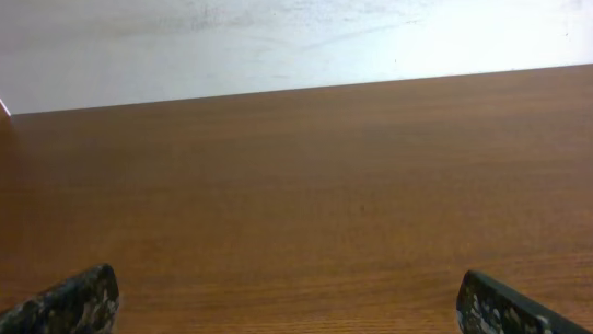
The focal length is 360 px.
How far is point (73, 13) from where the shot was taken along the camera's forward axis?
544mm

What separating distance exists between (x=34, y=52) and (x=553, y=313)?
0.735 meters

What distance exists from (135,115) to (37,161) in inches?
6.06

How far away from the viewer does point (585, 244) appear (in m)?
0.286

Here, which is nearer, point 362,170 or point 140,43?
point 362,170

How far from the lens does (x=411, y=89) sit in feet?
1.847

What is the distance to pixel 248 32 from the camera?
55.6cm

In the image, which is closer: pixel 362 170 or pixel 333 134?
pixel 362 170

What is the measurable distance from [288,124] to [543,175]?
30.9cm

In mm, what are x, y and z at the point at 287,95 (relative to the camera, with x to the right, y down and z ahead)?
(-15, -118, 586)

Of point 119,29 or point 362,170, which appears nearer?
point 362,170

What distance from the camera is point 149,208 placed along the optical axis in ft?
1.249

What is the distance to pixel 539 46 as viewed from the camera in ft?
1.839

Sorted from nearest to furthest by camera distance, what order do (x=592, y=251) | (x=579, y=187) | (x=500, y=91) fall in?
(x=592, y=251) < (x=579, y=187) < (x=500, y=91)

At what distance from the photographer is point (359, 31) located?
55.2 cm

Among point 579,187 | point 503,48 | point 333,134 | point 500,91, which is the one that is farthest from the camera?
point 503,48

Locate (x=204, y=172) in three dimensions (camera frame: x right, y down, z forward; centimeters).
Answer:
(-11.1, 0.6, 42.7)

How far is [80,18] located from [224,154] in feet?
1.122

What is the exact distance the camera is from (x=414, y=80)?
591 mm

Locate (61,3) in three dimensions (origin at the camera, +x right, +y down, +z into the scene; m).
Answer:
(-0.361, -0.251, 0.536)

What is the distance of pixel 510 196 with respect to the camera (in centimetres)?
34.1

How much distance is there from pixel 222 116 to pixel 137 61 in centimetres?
18.3

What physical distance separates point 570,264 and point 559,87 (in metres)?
0.360
